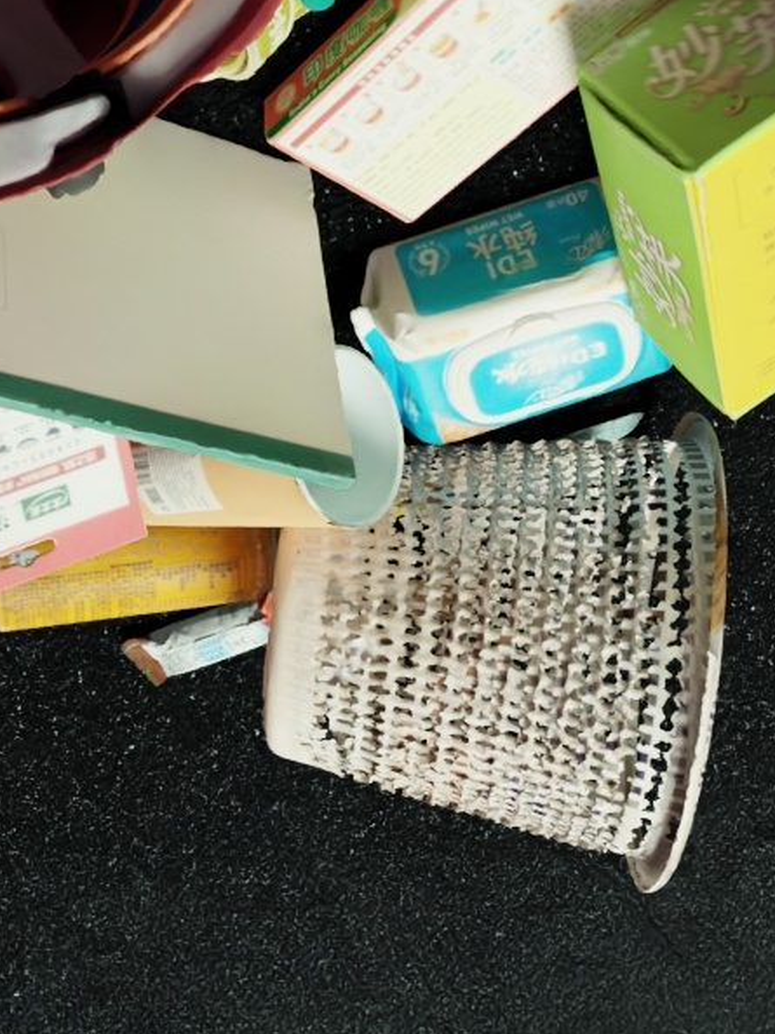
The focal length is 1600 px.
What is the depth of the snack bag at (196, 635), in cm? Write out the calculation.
Opposite edges: (127, 658), (271, 605)
True size parallel to the image plane ≈ 8.8 cm
Apparent size = √((271 - 127)² + (658 - 605)²) = 153 px
Distance from the camera = focal length · true size / apparent size = 1600 · 8.8 / 153 = 92.0 cm
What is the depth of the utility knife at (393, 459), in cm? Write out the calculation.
Opposite edges: (248, 523), (641, 415)
True size parallel to the image plane ≈ 21.6 cm
Apparent size = √((641 - 248)² + (523 - 415)²) = 408 px
Distance from the camera = focal length · true size / apparent size = 1600 · 21.6 / 408 = 84.7 cm
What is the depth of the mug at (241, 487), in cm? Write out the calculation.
Opposite edges: (147, 524), (394, 401)
True size parallel to the image plane ≈ 12.3 cm
Apparent size = √((394 - 147)² + (524 - 401)²) = 276 px
Distance from the camera = focal length · true size / apparent size = 1600 · 12.3 / 276 = 71.3 cm
